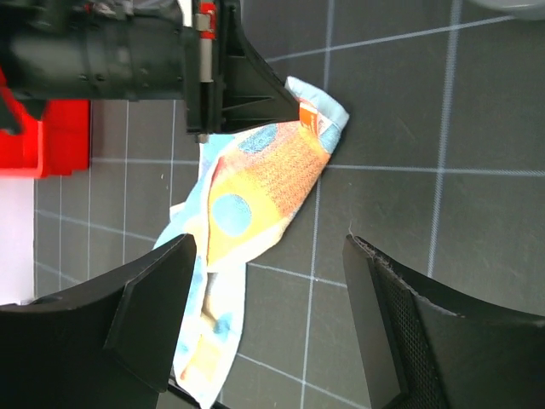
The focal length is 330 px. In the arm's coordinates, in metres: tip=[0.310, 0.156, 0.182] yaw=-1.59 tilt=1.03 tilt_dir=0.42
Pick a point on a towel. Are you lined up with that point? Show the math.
Towel: at (260, 172)
Spot straight below the gripper: (381, 227)
Offset right in the image ≈ -0.105 m
Offset up in the image ≈ 0.050 m
Image right, in the arm's axes = (cos(yaw), sin(yaw)) = (cos(-1.59), sin(-1.59)) = (-0.019, -1.000)
Image up, in the arm's axes = (-sin(yaw), cos(yaw)) = (1.000, -0.019)
Move = offset right * image right + offset up * image up = -0.105 * (-0.019, -1.000) + 0.050 * (1.000, -0.019) = (0.052, 0.104) m
Goal = tip + move = (0.310, 0.156) + (0.052, 0.104) = (0.362, 0.260) m
Length of the move = sqrt(0.052^2 + 0.104^2) = 0.116 m
Lined up (within 0.02 m)? 0.116 >= 0.02, so no
